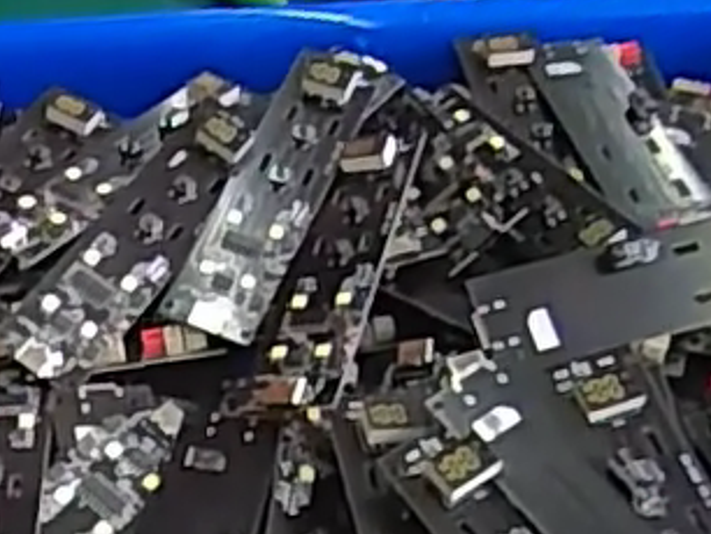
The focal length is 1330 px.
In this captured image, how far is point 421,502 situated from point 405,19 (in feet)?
0.550

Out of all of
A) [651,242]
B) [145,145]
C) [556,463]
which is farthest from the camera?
[145,145]

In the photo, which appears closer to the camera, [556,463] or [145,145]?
[556,463]

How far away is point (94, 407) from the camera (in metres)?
0.296

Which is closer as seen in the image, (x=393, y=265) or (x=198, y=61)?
(x=393, y=265)

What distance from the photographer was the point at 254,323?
317 millimetres

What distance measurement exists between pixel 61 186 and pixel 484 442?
13.1cm

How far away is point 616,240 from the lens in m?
0.310

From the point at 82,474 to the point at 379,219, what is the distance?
0.313ft

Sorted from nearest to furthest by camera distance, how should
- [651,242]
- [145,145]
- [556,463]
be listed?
[556,463], [651,242], [145,145]

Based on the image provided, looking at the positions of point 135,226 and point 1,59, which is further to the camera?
point 1,59

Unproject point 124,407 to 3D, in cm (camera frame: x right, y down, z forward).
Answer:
(-5.2, 3.2, 29.8)

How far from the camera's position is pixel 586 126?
35.9 centimetres

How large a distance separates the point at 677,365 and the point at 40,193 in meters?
0.157

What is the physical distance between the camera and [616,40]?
1.272 ft

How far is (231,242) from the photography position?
327 mm

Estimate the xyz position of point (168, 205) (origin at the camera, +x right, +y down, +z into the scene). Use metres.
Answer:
(-0.047, -0.015, 0.330)

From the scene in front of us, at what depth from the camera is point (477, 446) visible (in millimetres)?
265

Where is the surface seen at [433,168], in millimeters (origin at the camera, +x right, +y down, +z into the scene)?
(19, -25, 346)

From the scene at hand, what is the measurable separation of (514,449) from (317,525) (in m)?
0.043

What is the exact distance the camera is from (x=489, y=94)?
374 millimetres

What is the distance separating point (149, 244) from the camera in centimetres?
32.2

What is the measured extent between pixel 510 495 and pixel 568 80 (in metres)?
0.146
